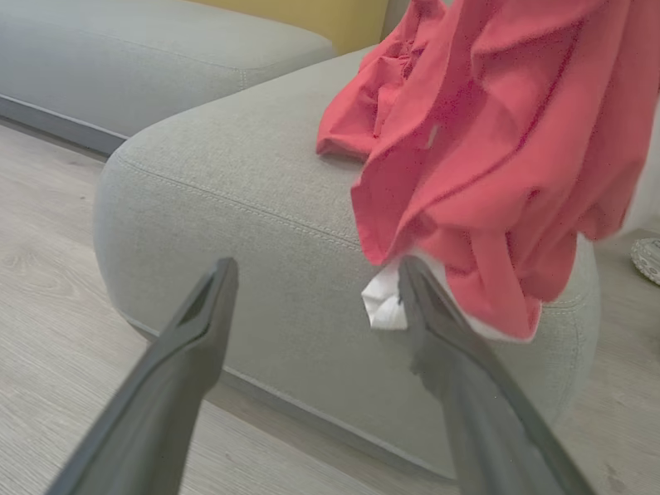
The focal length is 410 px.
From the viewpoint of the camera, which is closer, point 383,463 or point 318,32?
point 383,463

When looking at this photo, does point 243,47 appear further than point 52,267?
Yes

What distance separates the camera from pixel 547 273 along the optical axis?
22.3 cm

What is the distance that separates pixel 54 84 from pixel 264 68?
582 millimetres

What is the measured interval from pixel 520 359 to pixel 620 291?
2.669 ft

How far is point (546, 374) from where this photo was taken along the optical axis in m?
0.366

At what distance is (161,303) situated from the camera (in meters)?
0.502

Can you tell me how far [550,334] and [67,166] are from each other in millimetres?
1172

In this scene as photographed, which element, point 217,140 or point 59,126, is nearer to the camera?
point 217,140

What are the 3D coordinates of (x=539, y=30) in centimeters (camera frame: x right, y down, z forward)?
(8.2, -8.5, 15.2)

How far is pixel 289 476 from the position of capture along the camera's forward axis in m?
0.541

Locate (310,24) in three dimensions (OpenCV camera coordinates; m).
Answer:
(-0.065, -0.705, 1.229)

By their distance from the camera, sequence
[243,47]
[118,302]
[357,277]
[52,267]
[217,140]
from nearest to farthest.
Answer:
[357,277] < [217,140] < [118,302] < [52,267] < [243,47]

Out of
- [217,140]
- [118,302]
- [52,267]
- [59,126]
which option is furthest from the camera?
[59,126]

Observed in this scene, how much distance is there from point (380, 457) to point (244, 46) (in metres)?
0.888

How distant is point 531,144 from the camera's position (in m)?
0.170

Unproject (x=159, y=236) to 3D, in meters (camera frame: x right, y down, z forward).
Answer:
(-0.193, -0.013, 0.455)

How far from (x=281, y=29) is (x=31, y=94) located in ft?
2.322

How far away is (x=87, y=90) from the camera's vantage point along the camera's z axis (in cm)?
96.5

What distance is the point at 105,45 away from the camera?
35.38 inches

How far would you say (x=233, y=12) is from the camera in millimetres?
1210

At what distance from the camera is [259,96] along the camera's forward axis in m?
0.585

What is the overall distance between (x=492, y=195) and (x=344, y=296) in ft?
0.759
